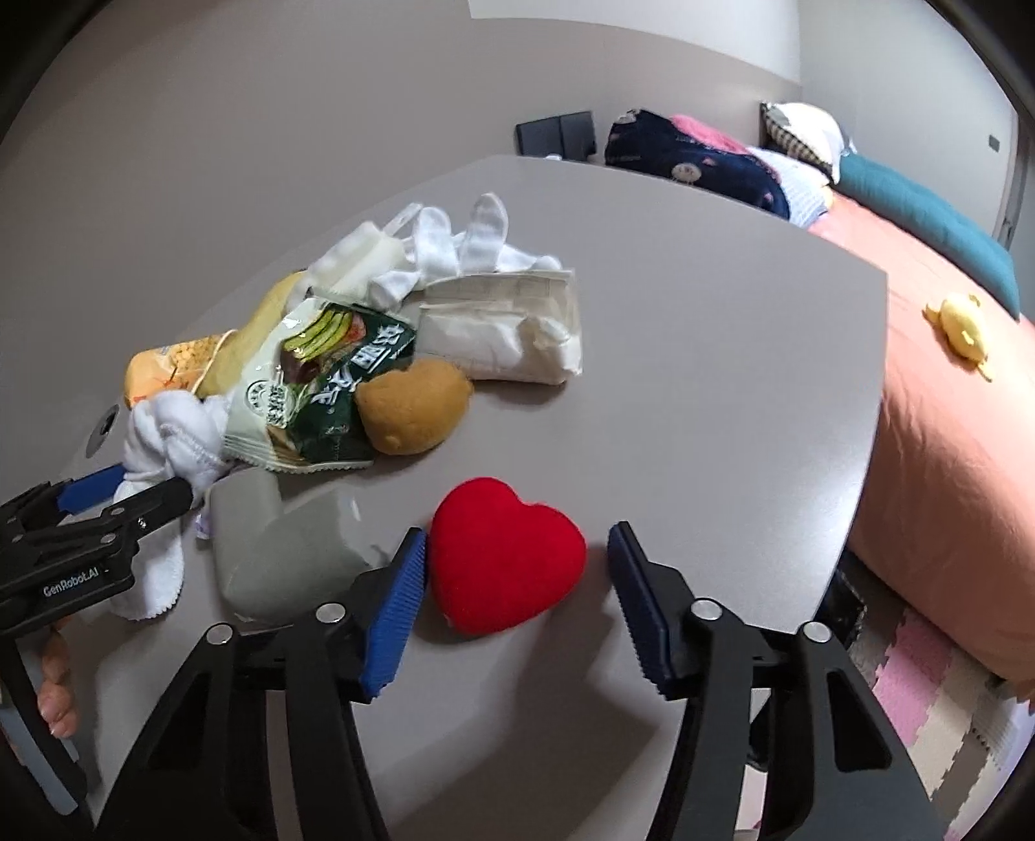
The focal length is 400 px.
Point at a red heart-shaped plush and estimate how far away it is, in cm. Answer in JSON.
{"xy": [504, 559], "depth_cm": 10.8}
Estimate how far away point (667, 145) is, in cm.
44.9
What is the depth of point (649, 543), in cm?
12.5
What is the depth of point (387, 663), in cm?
7.3
